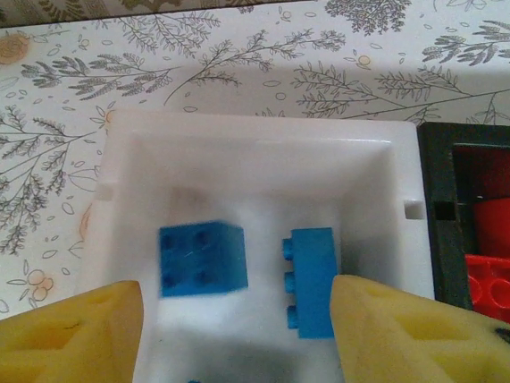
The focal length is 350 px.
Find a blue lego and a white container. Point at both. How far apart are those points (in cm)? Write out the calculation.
Blue lego: at (202, 255), depth ~ 15.4 cm
White container: at (271, 176), depth ~ 16.5 cm
Gap across the image ~ 4.7 cm
Depth gap = 16.5 - 15.4 = 1.1 cm
Total distance = sqrt(gap across the image**2 + depth gap**2) = sqrt(4.7**2 + 1.1**2) = 4.8 cm
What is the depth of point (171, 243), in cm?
15.7
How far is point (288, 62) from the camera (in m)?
0.236
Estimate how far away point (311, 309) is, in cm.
15.4
